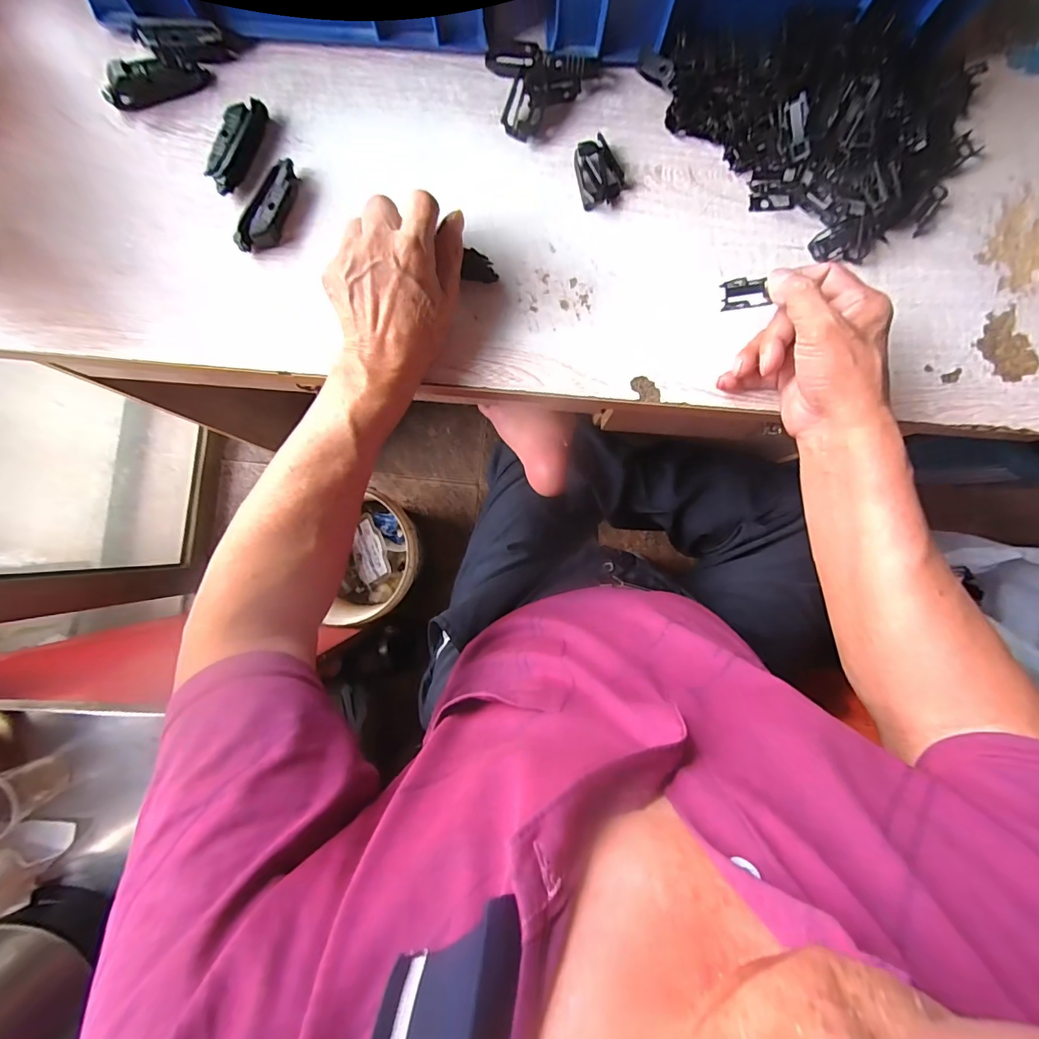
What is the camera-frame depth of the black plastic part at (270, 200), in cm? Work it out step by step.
Opposite edges: (286, 158), (249, 253)
Physical size across the view ≈ 8.1 cm
Apparent size = √((286 - 249)² + (253 - 158)²) = 102 px
Focal length ≈ 470 px
Depth = focal length × physical size / apparent size = 470 × 8.1 / 102 = 37.3 cm
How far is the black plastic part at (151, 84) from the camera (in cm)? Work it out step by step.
Opposite edges: (103, 88), (214, 79)
Physical size across the view ≈ 9.0 cm
Apparent size = √((214 - 103)² + (88 - 79)²) = 111 px
Depth = focal length × physical size / apparent size = 470 × 9.0 / 111 = 38.1 cm
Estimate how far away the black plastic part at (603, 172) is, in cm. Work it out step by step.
Opposite edges: (598, 133), (614, 203)
Physical size across the view ≈ 5.9 cm
Apparent size = √((614 - 598)² + (203 - 133)²) = 72 px
Depth = focal length × physical size / apparent size = 470 × 5.9 / 72 = 38.5 cm
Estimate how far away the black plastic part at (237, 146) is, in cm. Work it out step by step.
Opposite edges: (255, 98), (220, 195)
Physical size across the view ≈ 8.2 cm
Apparent size = √((255 - 220)² + (195 - 98)²) = 103 px
Depth = focal length × physical size / apparent size = 470 × 8.2 / 103 = 37.4 cm
